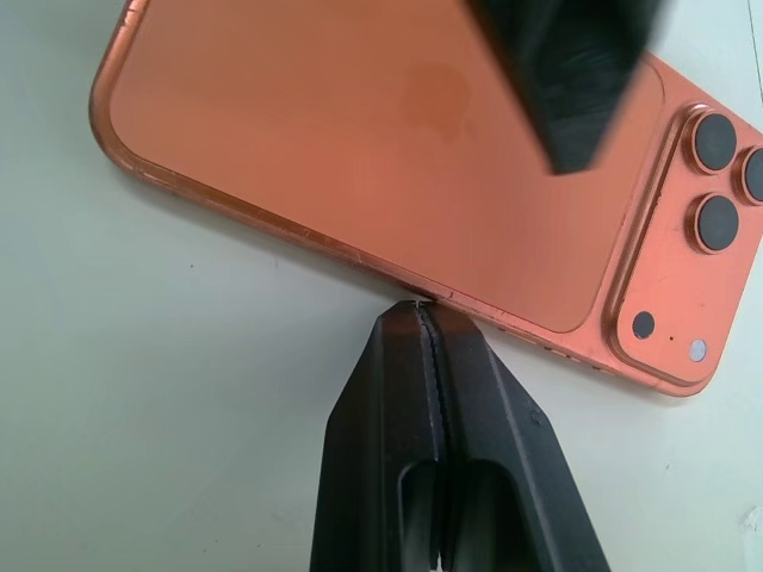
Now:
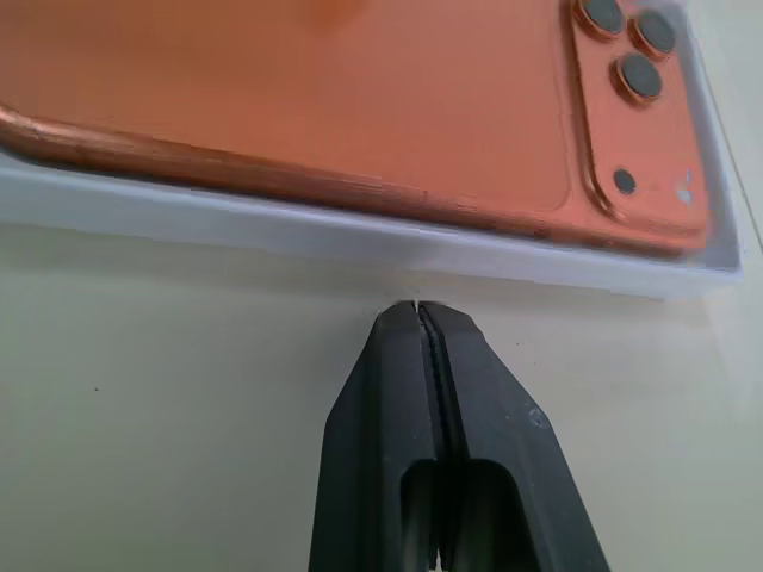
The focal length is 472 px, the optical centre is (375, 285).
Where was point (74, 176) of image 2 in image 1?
moved
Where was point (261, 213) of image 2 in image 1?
moved
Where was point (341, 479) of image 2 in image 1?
on the gripper
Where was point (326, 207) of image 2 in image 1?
moved
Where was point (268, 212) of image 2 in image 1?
moved
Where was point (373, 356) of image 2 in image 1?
on the gripper
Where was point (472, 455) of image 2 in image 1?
on the gripper
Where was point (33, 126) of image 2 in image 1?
moved
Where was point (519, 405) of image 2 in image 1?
on the gripper
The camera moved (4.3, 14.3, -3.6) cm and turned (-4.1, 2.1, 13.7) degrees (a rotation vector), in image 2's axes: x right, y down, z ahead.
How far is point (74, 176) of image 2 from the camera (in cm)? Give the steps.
Match in image 1: it moved, so can't triangulate
Depth by eye ≈ 7.1 cm
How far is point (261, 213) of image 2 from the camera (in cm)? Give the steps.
Match in image 1: it moved, so can't triangulate
Depth by eye ≈ 8.2 cm
